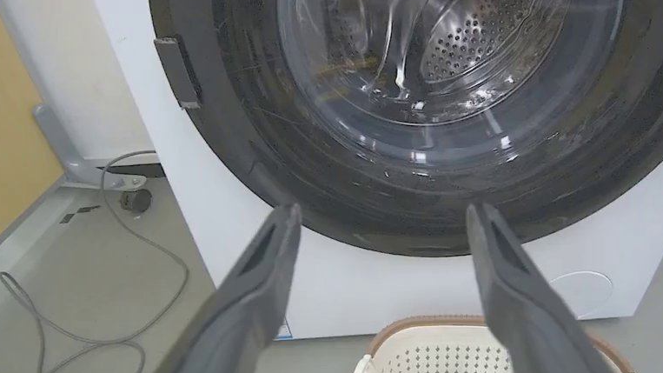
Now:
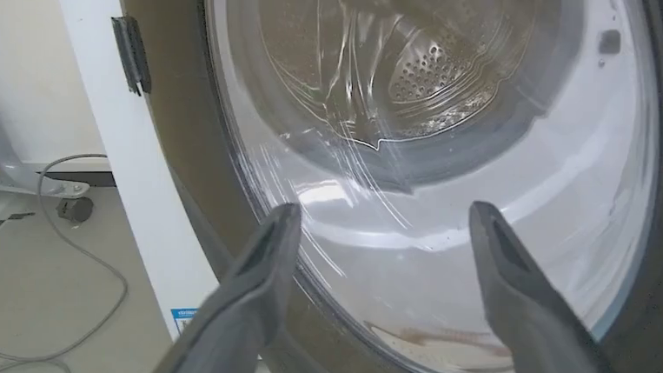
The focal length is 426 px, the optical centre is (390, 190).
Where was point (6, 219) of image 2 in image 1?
[75, 213]
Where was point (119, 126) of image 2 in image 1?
[168, 134]
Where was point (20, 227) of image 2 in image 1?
[88, 219]
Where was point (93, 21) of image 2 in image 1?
[135, 40]
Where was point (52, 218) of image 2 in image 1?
[116, 210]
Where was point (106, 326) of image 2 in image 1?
[172, 309]
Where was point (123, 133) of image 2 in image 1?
[172, 140]
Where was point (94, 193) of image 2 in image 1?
[151, 185]
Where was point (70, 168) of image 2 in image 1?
[128, 162]
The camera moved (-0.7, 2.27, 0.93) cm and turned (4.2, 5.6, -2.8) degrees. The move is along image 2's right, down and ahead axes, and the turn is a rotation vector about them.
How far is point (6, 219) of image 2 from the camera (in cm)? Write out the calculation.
In image 1: (75, 213)
Lens distortion: too large to triangulate
Depth by eye ~ 91.2 cm
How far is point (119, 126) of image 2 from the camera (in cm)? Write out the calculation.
In image 1: (168, 134)
Lens distortion: small
Corrected for the turn = (168, 134) rotated by (-4.2, -5.6, 2.8) degrees = (117, 151)
Disparity in y = 151 - 126 = 25 px
Pixels from centre = 151 - 190 = -39 px
Depth = (focal length * move down - pixels from centre * move ahead) / disparity = (426 * 2.27 - (-39) * 0.93) / 25 = (967.02 - (-36.27)) / 25 = 1003.29 / 25 = 40.1 cm
